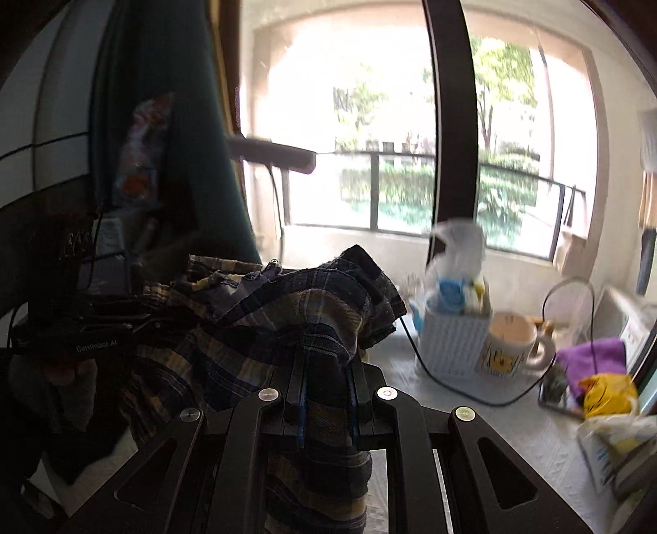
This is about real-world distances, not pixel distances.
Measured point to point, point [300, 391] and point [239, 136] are 37.1 centimeters apart.
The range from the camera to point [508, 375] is 28.9 centimeters.
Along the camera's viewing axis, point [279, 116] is 172.4 centimeters out.
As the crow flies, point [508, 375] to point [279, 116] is 215.6 centimeters.
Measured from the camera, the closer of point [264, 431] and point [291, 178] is point [264, 431].
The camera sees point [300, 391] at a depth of 8.3 centimeters.
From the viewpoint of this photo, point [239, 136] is 32.2 centimeters away.
